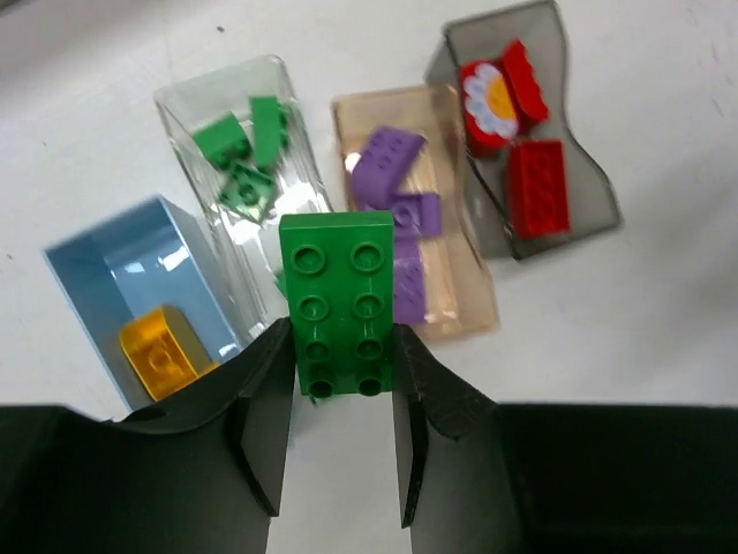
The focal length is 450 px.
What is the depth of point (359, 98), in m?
0.280
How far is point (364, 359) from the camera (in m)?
0.139
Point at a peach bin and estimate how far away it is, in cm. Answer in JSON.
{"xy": [461, 300], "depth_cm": 35.3}
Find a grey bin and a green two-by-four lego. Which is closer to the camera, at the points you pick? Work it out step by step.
Grey bin: pixel (582, 173), depth ~ 31.5 cm
Green two-by-four lego: pixel (338, 294), depth ~ 13.3 cm
Compare the depths: 13.3 < 31.5
Closer: green two-by-four lego
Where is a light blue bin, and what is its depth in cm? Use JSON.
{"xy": [115, 271], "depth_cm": 32.2}
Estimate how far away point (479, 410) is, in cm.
7.7
